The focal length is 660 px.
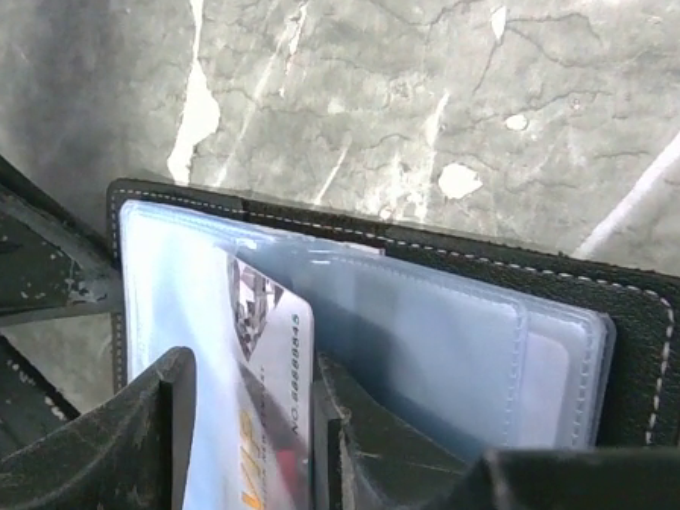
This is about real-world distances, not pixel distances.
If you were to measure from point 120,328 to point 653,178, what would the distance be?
0.16 m

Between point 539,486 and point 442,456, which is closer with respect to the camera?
point 539,486

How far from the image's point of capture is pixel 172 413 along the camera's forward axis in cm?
11.6

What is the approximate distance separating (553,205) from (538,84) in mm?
21

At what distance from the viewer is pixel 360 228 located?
5.66 inches

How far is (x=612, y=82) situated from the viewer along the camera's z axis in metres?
0.11

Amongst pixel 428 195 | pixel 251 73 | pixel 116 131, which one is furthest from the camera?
pixel 116 131

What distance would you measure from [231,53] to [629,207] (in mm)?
101

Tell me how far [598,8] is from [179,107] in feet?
0.36

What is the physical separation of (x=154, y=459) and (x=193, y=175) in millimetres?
98

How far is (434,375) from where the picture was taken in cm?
12.9

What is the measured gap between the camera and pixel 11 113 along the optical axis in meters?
0.25

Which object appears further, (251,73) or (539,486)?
(251,73)

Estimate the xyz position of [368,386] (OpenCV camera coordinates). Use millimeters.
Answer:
(6, 29, 143)

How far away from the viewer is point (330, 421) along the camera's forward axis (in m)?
0.10

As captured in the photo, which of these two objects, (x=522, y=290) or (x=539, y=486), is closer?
(x=539, y=486)

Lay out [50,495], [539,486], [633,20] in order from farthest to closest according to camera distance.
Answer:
[633,20] → [50,495] → [539,486]

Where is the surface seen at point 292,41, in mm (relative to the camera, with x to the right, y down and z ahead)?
(-11, -48, 152)

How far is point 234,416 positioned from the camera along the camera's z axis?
163mm

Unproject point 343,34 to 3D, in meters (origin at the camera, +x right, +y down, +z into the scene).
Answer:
(0.000, -0.047, 0.142)

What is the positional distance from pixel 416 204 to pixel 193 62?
79 mm

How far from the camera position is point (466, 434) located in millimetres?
126

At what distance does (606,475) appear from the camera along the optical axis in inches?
1.35
